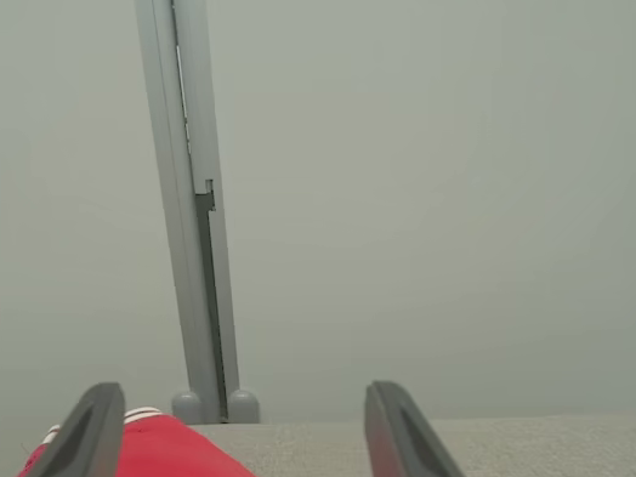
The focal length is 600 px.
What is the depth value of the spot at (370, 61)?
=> Around 65.9 cm.
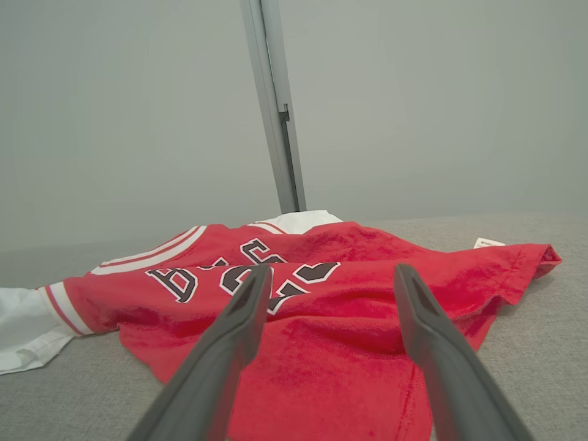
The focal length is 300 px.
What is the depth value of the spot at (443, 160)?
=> Around 64.8 cm.
